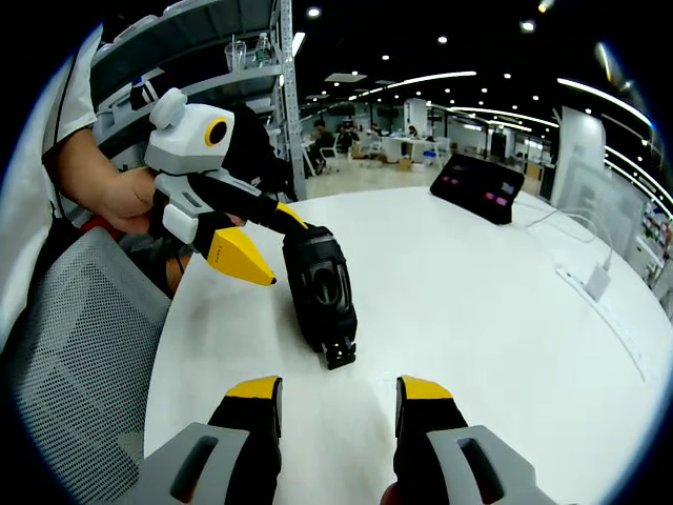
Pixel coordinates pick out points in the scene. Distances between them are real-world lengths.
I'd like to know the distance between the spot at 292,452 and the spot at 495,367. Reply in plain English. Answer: The spot at 495,367 lies at a distance from the spot at 292,452 of about 0.177 meters.
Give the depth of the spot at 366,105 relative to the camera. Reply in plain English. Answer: Along the camera's viewing axis, the spot at 366,105 is 4.531 meters out.
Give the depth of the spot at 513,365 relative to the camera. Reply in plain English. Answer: In camera coordinates, the spot at 513,365 has a depth of 0.143 meters.
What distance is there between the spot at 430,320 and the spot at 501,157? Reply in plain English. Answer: The vector from the spot at 430,320 to the spot at 501,157 has a length of 5.790 meters.
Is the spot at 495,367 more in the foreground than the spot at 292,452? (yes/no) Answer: No
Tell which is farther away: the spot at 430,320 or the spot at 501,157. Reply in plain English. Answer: Comparing the spot at 501,157 and the spot at 430,320, the more distant object is the spot at 501,157.
